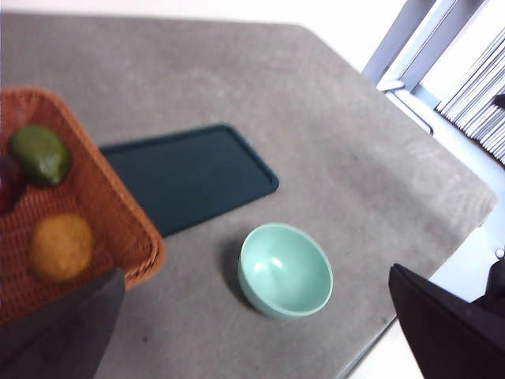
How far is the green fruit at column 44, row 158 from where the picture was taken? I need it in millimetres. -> 388 mm
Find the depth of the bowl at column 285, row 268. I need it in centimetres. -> 48.1 cm
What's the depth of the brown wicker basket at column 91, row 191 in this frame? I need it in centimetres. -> 40.9 cm
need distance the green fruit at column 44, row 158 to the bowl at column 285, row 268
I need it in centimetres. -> 31.5 cm
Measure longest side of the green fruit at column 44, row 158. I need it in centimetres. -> 7.3 cm
